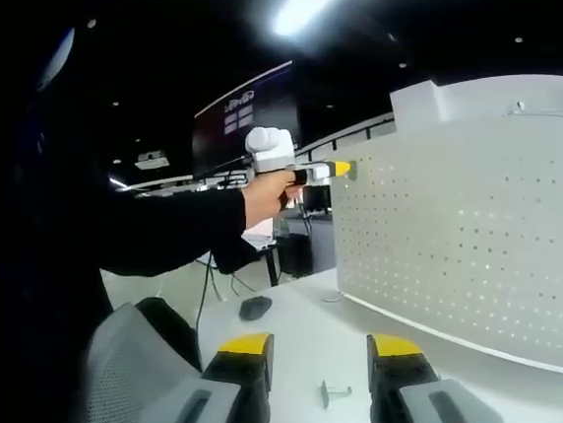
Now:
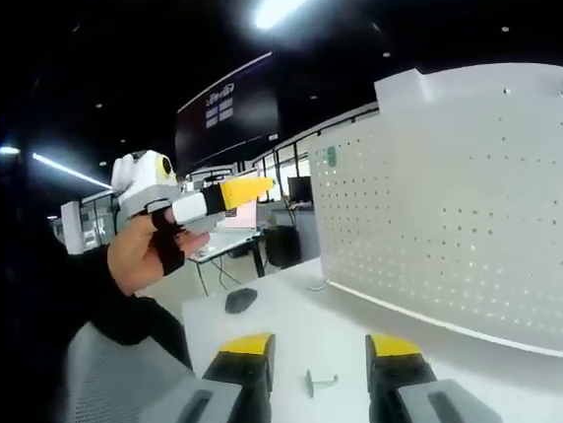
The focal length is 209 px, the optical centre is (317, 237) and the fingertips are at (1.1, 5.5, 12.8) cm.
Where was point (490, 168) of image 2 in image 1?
[505, 188]
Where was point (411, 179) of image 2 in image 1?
[430, 197]
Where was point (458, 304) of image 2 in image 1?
[470, 320]
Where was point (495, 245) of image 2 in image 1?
[508, 264]
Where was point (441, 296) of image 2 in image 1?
[454, 312]
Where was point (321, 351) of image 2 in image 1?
[334, 362]
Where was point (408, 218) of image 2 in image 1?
[425, 235]
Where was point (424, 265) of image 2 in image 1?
[439, 282]
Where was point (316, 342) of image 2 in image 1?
[330, 353]
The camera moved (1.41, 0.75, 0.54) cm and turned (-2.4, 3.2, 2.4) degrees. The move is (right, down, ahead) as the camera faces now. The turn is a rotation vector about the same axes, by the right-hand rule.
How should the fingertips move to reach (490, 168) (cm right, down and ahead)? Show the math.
In image 1: (505, 188)
Lens distortion: too large to triangulate
Estimated depth ≈ 19.2 cm
Right of the camera ≈ 22.9 cm
Down from the camera ≈ -9.1 cm
From the fingertips = (right, down, depth) − fingertips = (22.9, -9.1, 19.2) − (1.1, 5.5, 12.8) = (21.8, -14.6, 6.4) cm
Between the fingers? no
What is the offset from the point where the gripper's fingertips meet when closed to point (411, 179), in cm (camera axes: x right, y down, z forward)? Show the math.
In image 1: (430, 197)
Lens distortion: too large to triangulate
Estimated depth ≈ 29.8 cm
Right of the camera ≈ 15.0 cm
Down from the camera ≈ -9.1 cm
From the fingertips = (right, down, depth) − fingertips = (15.0, -9.1, 29.8) − (1.1, 5.5, 12.8) = (13.9, -14.6, 17.0) cm
Between the fingers? no
